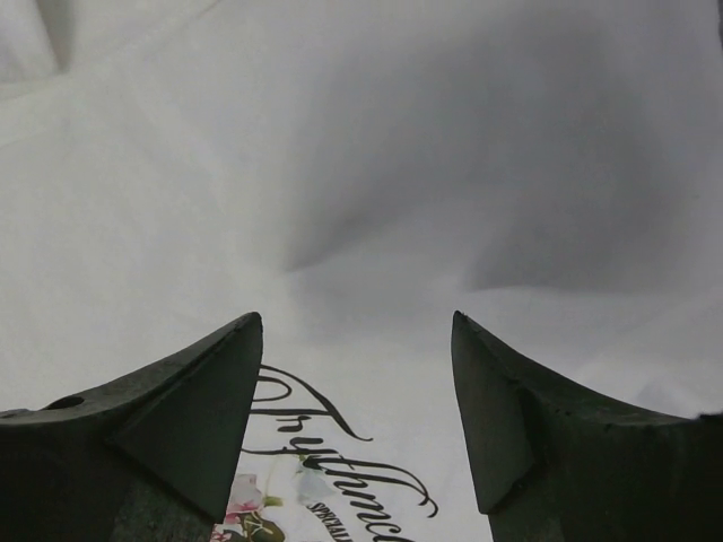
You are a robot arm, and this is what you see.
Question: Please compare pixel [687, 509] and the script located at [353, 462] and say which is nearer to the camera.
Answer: pixel [687, 509]

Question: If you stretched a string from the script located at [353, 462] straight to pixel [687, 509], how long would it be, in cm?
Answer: about 19.3 centimeters

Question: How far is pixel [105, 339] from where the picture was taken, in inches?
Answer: about 7.6 inches

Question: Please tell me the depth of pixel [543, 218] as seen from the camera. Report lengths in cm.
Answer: about 15.0 centimeters

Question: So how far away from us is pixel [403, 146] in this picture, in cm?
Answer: about 14.3 centimeters

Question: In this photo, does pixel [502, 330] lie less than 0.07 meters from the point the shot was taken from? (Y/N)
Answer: N

